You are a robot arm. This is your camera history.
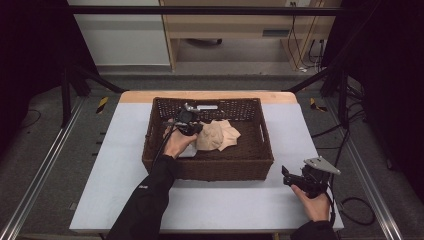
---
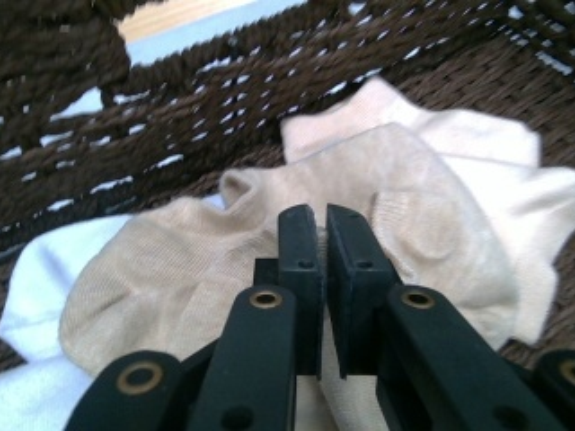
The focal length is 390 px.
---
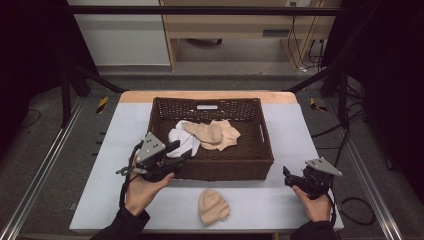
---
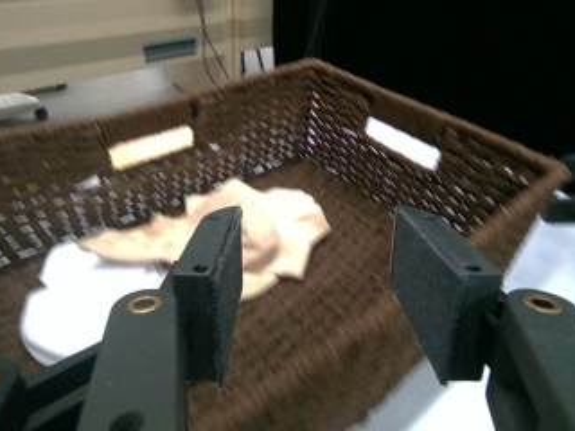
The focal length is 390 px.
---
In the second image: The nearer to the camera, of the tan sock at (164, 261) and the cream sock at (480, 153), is the tan sock.
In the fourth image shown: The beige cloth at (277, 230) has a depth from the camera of 34 cm.
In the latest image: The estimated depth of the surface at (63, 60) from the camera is 133 cm.
